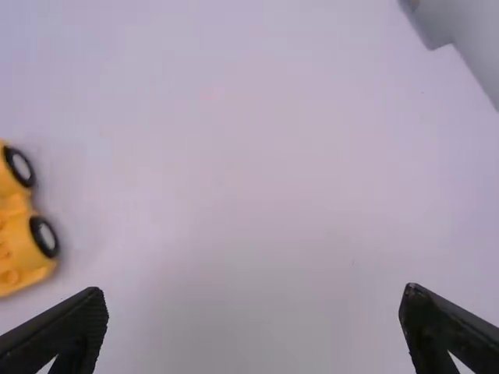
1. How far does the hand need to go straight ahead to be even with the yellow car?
6.6 cm along the approach axis.
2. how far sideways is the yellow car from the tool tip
12.4 cm left, approximately.
